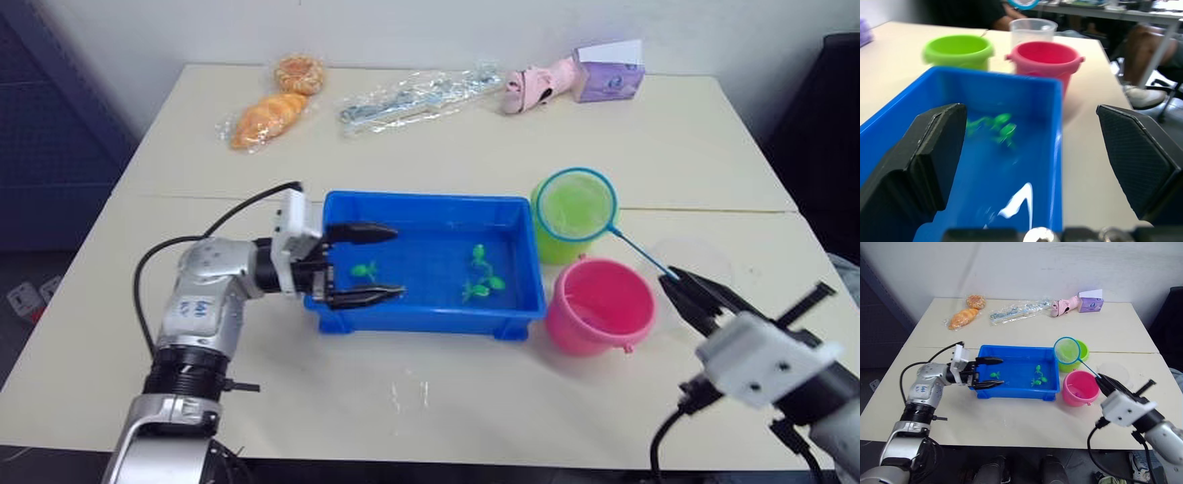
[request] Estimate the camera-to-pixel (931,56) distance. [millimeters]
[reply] 291 mm
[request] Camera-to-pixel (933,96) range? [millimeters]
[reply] 285 mm
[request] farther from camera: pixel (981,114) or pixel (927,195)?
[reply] pixel (981,114)
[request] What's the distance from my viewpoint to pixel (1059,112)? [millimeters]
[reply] 220 mm
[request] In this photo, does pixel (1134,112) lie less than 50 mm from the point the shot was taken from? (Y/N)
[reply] N
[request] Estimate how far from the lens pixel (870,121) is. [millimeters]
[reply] 197 mm
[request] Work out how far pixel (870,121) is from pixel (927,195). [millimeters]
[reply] 182 mm
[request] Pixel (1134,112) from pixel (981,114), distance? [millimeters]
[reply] 239 mm
